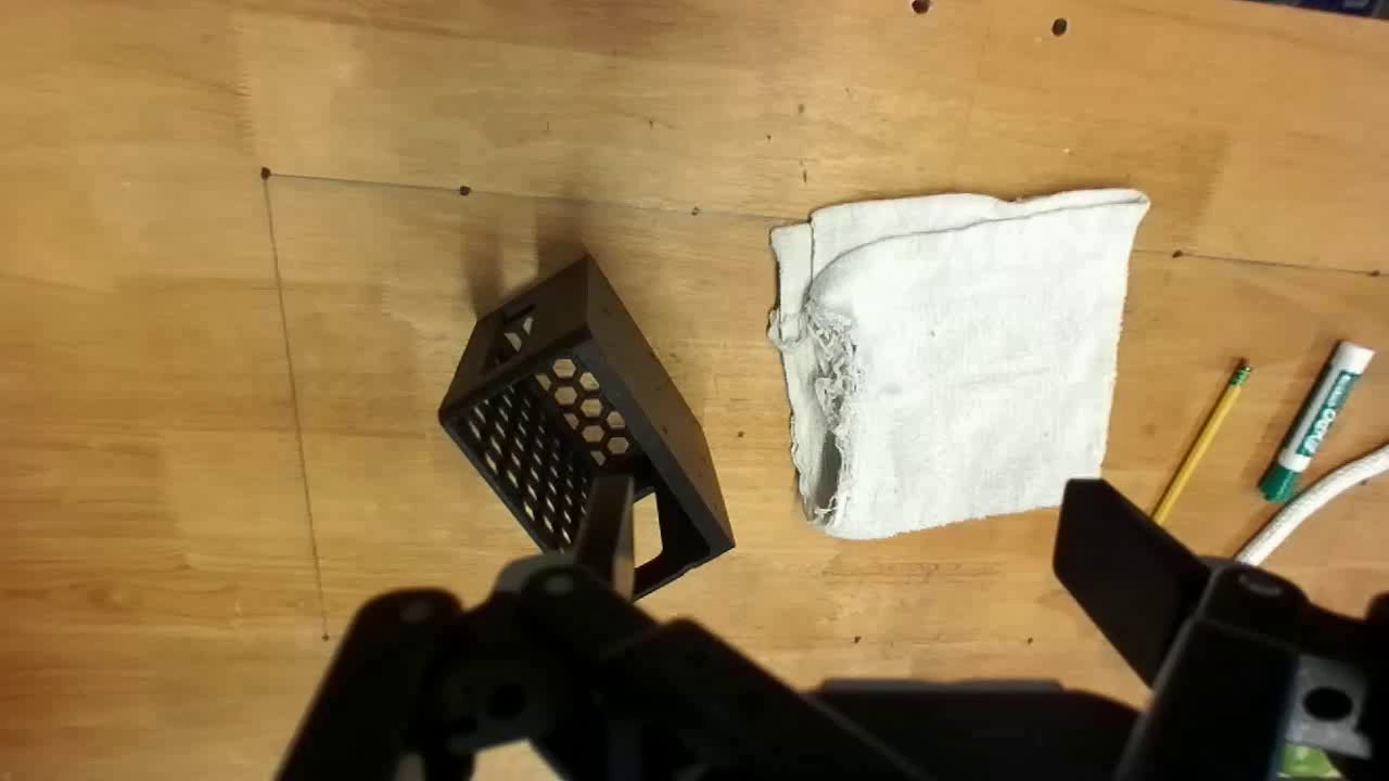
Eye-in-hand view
Input: Find the depth of the green marker. Roughly is fine.
Output: From where the picture was taken, the green marker is about 0.53 metres away.
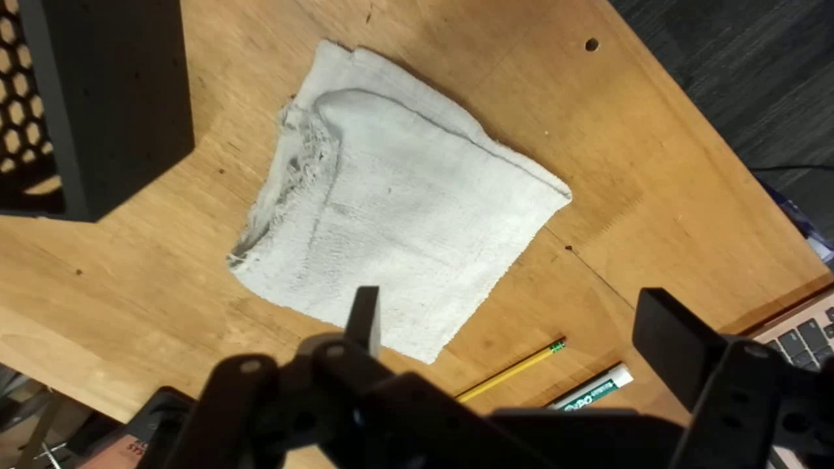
Input: Find the depth of the yellow pencil. Roughly is fine.
Output: From where the picture was taken, the yellow pencil is about 0.46 metres away.
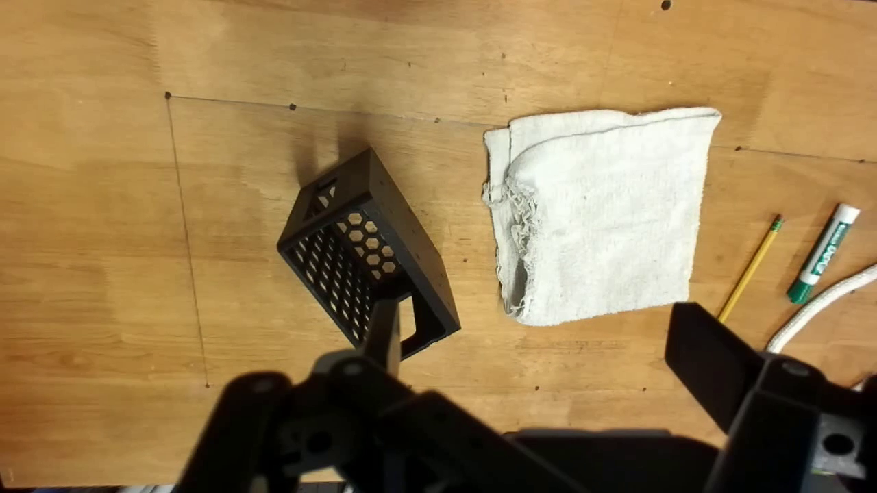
Input: Find the depth of the yellow pencil. Roughly is fine.
Output: From where the picture was taken, the yellow pencil is about 0.54 metres away.
